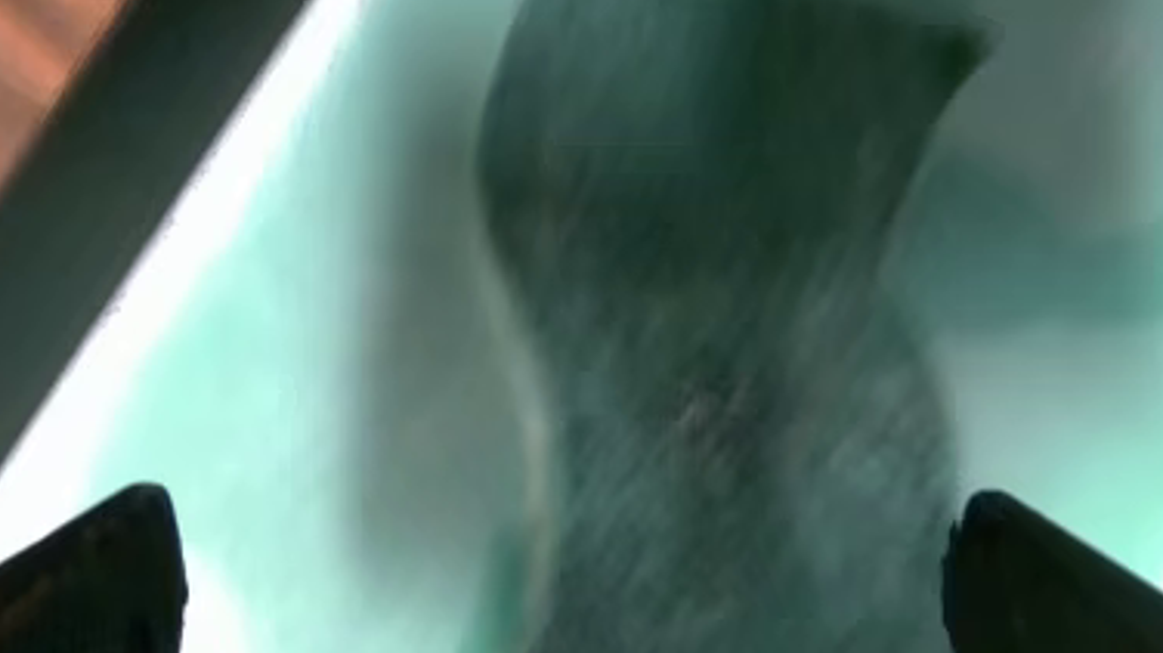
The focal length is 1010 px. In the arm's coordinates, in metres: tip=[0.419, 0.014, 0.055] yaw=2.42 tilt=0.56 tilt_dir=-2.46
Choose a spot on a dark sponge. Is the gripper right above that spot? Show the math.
Dark sponge: pixel (731, 311)
Spot straight below the gripper: (533, 473)
Offset right in the image ~ 0.025 m
Offset up in the image ~ 0.022 m
Image right, in the arm's axes = (cos(yaw), sin(yaw)) = (cos(2.42), sin(2.42)) = (-0.751, 0.661)
Image up, in the arm's axes = (-sin(yaw), cos(yaw)) = (-0.661, -0.751)
Move = offset right * image right + offset up * image up = 0.025 * (-0.751, 0.661) + 0.022 * (-0.661, -0.751) = (-0.033, 0.000) m
New position = tip + move = (0.419, 0.014) + (-0.033, 0.000) = (0.386, 0.014) m
Length of the move = sqrt((-0.033)**2 + 0.000**2) = 0.033 m
Lined up (within 0.02 m)? 0.033 >= 0.02, so no
